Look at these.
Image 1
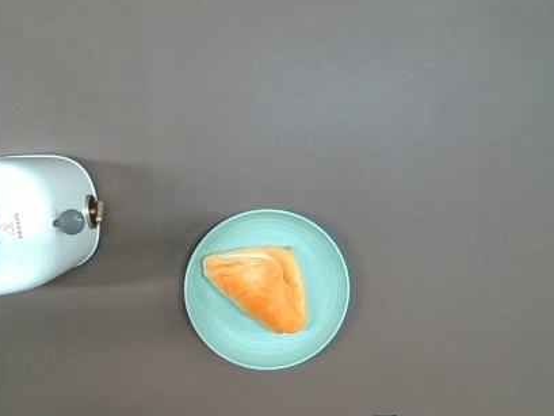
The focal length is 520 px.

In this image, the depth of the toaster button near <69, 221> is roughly 49 cm.
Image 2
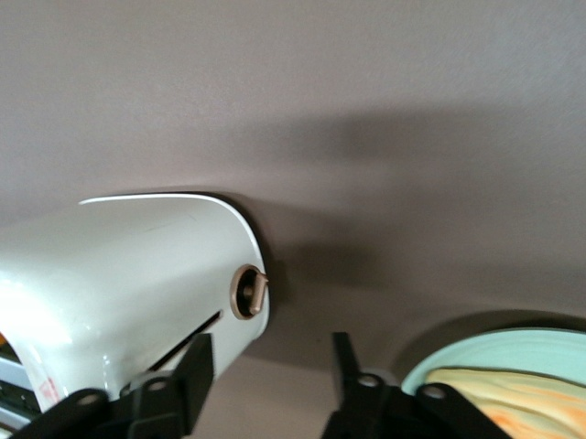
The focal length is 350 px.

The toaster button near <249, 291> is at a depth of 26 cm.
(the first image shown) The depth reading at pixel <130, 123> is 62 cm.
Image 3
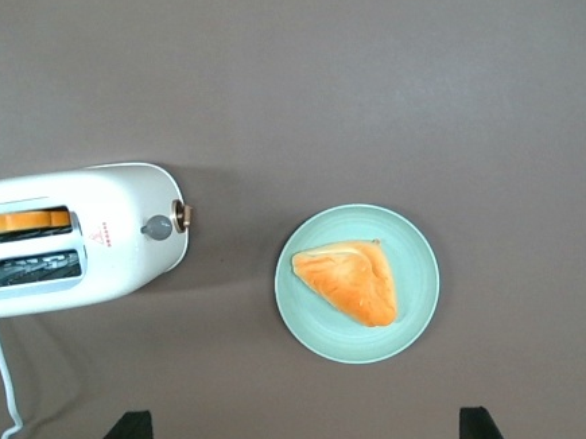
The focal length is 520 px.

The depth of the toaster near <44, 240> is 51 cm.
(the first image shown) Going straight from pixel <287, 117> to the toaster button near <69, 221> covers 28 cm.
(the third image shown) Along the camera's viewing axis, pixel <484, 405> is 65 cm out.
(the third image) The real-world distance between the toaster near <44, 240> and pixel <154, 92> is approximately 23 cm.
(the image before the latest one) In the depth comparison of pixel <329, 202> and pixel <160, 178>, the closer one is pixel <329, 202>.
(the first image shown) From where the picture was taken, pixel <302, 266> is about 64 cm away.
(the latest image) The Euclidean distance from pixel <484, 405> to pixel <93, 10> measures 69 cm.
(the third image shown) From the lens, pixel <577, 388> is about 64 cm away.
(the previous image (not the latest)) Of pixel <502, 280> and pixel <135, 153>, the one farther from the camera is pixel <135, 153>.
